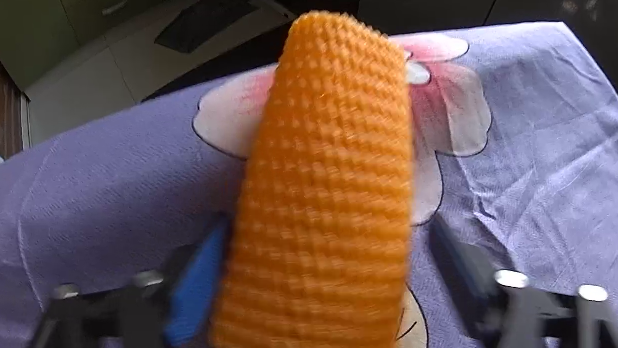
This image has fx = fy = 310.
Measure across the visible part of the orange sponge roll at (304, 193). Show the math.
Physical span ≈ 5.7 cm
Opposite edges: (244, 180), (410, 218)
Apparent span = √((410 − 244)² + (218 − 180)²) = 170 px
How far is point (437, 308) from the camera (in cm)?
11.7
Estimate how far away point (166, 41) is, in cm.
120.8
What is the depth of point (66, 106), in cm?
97.3
